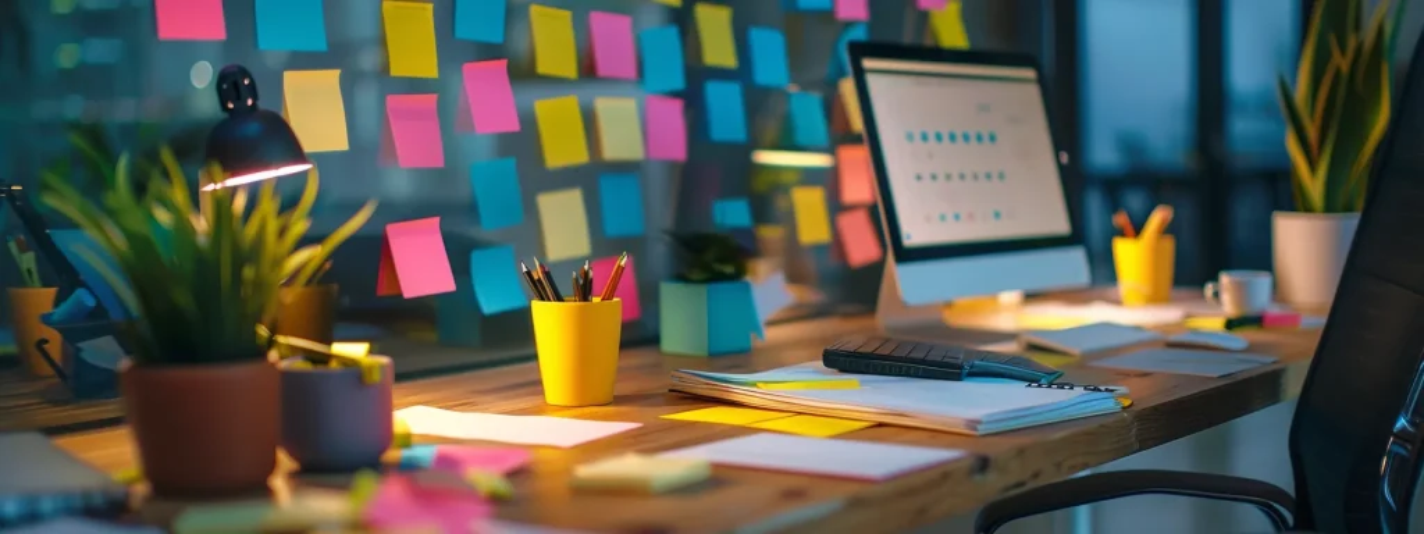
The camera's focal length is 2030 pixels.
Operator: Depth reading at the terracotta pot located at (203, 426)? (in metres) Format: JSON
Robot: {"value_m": 1.72}
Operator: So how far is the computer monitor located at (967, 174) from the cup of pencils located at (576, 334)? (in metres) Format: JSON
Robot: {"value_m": 0.91}
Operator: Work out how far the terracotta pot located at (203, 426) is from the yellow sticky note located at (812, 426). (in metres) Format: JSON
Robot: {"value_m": 0.60}
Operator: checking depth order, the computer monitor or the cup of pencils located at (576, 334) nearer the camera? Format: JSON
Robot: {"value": "cup of pencils"}
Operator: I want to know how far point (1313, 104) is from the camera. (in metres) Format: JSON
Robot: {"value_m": 3.26}
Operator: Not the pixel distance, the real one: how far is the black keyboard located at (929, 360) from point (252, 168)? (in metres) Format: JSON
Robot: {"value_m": 0.76}
